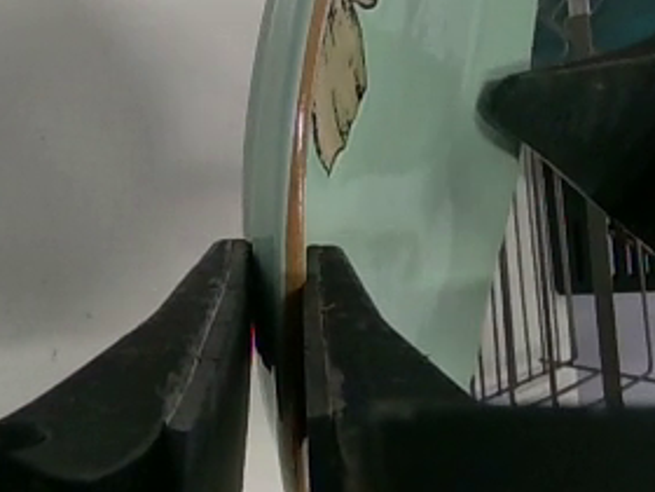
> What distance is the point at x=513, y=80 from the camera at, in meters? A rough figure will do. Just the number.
0.27
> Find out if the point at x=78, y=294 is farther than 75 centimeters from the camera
no
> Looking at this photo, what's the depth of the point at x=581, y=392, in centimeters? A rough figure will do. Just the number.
75
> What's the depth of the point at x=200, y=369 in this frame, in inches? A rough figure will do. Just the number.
4
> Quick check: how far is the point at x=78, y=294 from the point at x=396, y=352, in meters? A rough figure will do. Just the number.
0.24
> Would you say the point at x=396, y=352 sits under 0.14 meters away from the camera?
yes
